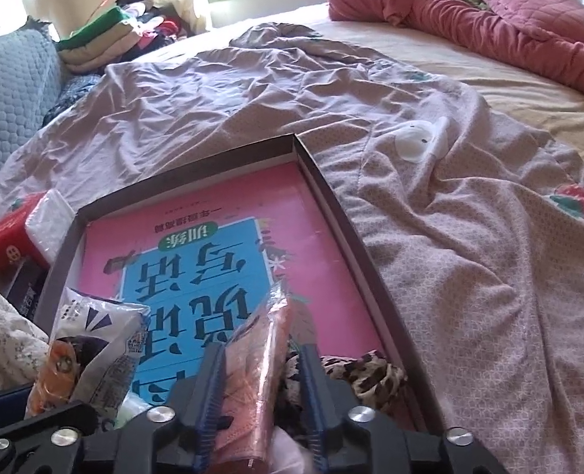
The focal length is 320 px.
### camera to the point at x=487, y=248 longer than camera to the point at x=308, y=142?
no

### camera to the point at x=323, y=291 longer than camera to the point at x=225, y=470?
yes

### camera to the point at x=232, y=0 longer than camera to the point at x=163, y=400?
yes

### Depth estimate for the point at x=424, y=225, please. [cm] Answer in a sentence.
By my estimate, the point at x=424, y=225 is 20.2 cm from the camera.

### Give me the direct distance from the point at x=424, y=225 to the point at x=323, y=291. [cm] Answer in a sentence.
In the real scene, the point at x=424, y=225 and the point at x=323, y=291 are separated by 8.1 cm, point to point.

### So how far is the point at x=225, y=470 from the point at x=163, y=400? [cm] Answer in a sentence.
From the point at x=225, y=470 to the point at x=163, y=400 it is 9.1 cm.

